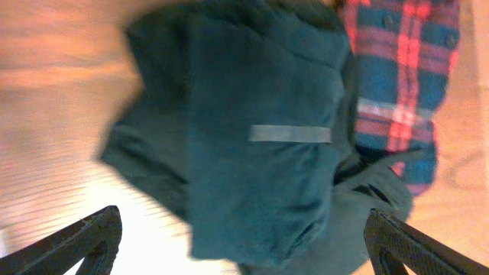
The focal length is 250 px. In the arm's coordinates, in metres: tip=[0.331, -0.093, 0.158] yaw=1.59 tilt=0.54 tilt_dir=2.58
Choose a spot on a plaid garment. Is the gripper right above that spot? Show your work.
Plaid garment: pixel (403, 30)
Going straight down, the gripper lands at: (198, 179)
Offset right in the image ≈ 0.220 m
Offset up in the image ≈ 0.154 m
Image right, in the arm's axes = (cos(yaw), sin(yaw)) = (cos(1.59), sin(1.59)) = (-0.019, 1.000)
Image up, in the arm's axes = (-sin(yaw), cos(yaw)) = (-1.000, -0.019)
Move = offset right × image right + offset up × image up = 0.220 × (-0.019, 1.000) + 0.154 × (-1.000, -0.019) = (-0.158, 0.217) m
Goal = tip + move = (0.331, -0.093) + (-0.158, 0.217) = (0.173, 0.124) m
Length of the move = √((-0.158)² + 0.217²) = 0.268 m
Lined up (within 0.02 m)? 0.268 ≥ 0.02, so no
